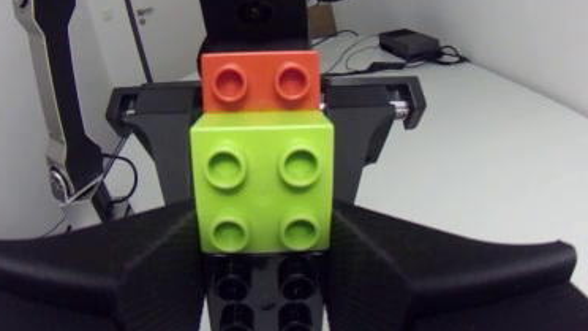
what depth is the spot at pixel <131, 225> at
In centimeters, please.
7.2cm
What's the range from the camera to the spot at pixel <223, 186>? In centimeters, please.
8.2cm
Would the spot at pixel <479, 238> be farther from the viewpoint than the spot at pixel <26, 220>?
Nope
Estimate depth: the spot at pixel <572, 149>. In centimeters, please.
48.0cm
From where this photo was taken, how far away is the spot at pixel <260, 300>? In centimeters, please.
9.6cm
What's the distance to the spot at pixel <111, 236> from the camera position? In centimeters, please.
6.2cm
Tell me the distance between the spot at pixel <223, 186> and the spot at pixel <111, 236>. In centimeters, please.
2.9cm
In three-dimensional space, how far apart are the spot at pixel <572, 149> and the spot at pixel <26, 220>? In centimeters, please.
192.2cm
